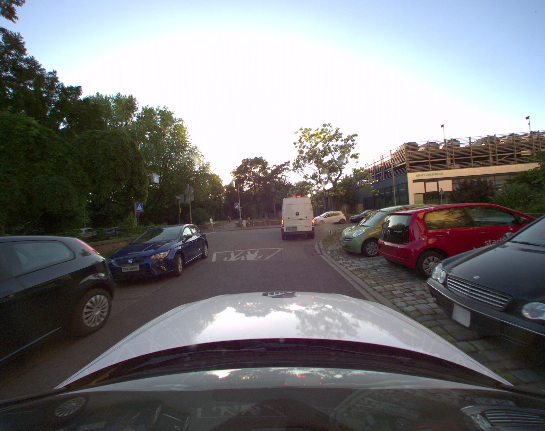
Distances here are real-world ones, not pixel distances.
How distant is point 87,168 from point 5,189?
2375 mm

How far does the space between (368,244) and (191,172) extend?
2741cm

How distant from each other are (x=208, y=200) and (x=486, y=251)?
138 feet

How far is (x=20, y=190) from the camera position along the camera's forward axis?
6336 mm

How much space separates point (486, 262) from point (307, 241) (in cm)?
926

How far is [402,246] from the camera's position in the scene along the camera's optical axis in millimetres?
4506

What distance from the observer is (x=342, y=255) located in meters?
7.41

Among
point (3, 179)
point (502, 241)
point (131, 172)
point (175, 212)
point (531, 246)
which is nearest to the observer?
point (531, 246)

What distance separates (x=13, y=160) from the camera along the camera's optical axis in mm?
6569

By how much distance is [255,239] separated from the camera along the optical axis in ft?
44.9

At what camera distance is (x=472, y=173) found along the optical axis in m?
26.4

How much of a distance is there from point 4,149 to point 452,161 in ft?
151

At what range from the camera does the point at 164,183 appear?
3402cm

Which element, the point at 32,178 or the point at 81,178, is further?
the point at 81,178

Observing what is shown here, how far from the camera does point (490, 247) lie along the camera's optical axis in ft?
9.51

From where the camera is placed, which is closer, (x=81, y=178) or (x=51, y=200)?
(x=51, y=200)

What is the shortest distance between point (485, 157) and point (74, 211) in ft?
161

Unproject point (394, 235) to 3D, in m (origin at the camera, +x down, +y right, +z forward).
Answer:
(0.48, 2.76, 4.75)

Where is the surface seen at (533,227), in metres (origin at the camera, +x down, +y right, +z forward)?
(0.19, 3.74, 2.97)

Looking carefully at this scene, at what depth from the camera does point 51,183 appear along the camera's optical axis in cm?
686

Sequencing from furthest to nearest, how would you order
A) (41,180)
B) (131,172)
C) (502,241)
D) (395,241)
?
(131,172)
(41,180)
(395,241)
(502,241)

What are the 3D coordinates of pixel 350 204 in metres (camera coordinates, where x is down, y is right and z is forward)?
(-1.68, 13.52, 37.18)

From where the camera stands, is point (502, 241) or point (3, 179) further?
point (3, 179)
